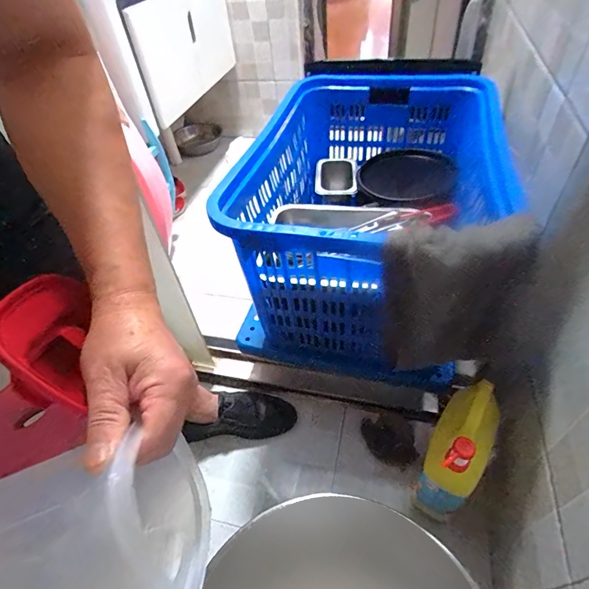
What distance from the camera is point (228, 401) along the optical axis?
0.848 metres

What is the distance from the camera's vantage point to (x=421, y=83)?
87.9 cm

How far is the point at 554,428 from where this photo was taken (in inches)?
19.78

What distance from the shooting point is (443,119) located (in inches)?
33.97

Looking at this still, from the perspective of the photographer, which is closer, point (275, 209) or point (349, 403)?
point (275, 209)

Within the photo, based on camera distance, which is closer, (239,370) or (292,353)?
(292,353)

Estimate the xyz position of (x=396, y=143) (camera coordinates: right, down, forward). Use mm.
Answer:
(275, -406, 1018)

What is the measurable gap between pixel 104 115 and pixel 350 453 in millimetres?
743

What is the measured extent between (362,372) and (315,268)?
27.2 cm

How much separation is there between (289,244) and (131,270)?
0.935 feet

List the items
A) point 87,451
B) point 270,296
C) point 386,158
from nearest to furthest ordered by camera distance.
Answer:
1. point 87,451
2. point 270,296
3. point 386,158

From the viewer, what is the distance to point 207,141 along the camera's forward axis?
1.789 metres

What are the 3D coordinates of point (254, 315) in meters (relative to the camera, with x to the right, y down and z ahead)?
(-0.091, 0.048, 0.850)

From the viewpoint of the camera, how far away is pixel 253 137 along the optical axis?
171.2 cm

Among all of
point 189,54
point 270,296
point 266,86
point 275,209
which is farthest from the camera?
point 266,86

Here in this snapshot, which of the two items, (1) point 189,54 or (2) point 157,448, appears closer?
(2) point 157,448

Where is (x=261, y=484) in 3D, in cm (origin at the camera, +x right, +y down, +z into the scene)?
(-6.8, 38.5, 76.3)

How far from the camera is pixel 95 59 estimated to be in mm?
319

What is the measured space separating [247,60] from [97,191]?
1.497 m

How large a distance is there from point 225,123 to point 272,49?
376 millimetres

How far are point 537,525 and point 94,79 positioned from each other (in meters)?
0.724

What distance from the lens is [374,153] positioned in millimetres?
1010

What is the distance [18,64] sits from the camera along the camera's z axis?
290 mm
